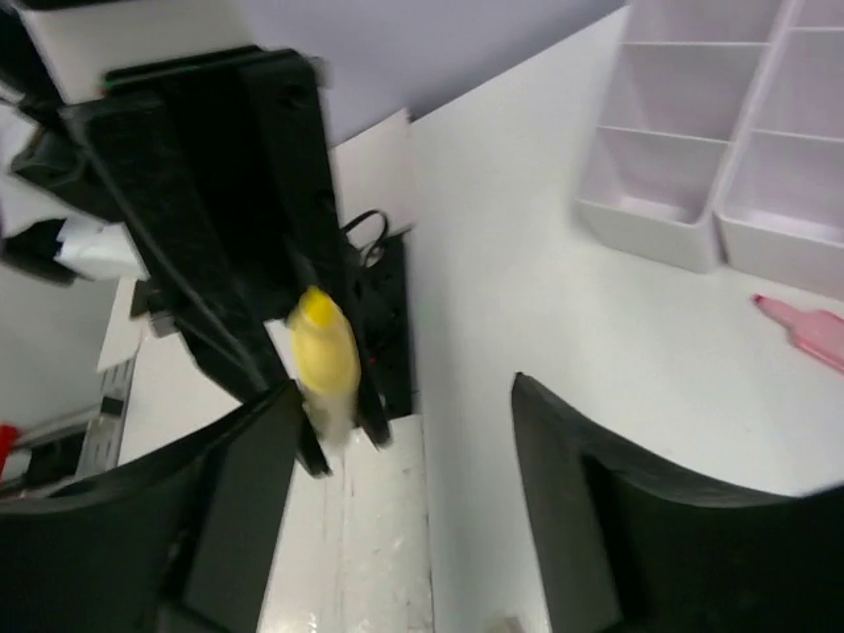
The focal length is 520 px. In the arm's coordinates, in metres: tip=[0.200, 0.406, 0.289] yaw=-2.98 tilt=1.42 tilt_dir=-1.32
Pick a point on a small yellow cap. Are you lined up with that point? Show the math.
Small yellow cap: at (318, 306)
Going straight down, the gripper lands at: (619, 515)
Gap right in the picture: about -0.001 m
Gap up in the picture: about 0.008 m
Picture right, in the arm's axes = (cos(yaw), sin(yaw)) = (cos(-2.98), sin(-2.98)) = (-0.987, -0.161)
Picture up, in the arm's axes = (-sin(yaw), cos(yaw)) = (0.161, -0.987)
Move = gap right * picture right + gap up * picture up = -0.001 * (-0.987, -0.161) + 0.008 * (0.161, -0.987) = (0.002, -0.008) m
Goal = tip + move = (0.200, 0.406) + (0.002, -0.008) = (0.202, 0.398) m
Distance to move = sqrt(0.002^2 + (-0.008)^2) = 0.008 m
Lined up (within 0.02 m)? 0.008 < 0.02, so yes
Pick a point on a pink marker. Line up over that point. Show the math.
Pink marker: at (815, 332)
Going straight down, the gripper lands at: (619, 515)
Gap right in the picture: about 0.138 m
Gap up in the picture: about 0.088 m
Picture right, in the arm's axes = (cos(yaw), sin(yaw)) = (cos(-2.98), sin(-2.98)) = (-0.987, -0.161)
Picture up, in the arm's axes = (-sin(yaw), cos(yaw)) = (0.161, -0.987)
Move = gap right * picture right + gap up * picture up = 0.138 * (-0.987, -0.161) + 0.088 * (0.161, -0.987) = (-0.122, -0.109) m
Goal = tip + move = (0.200, 0.406) + (-0.122, -0.109) = (0.078, 0.297) m
Distance to move = sqrt((-0.122)^2 + (-0.109)^2) = 0.164 m
Lined up already (within 0.02 m)? 0.164 >= 0.02, so no
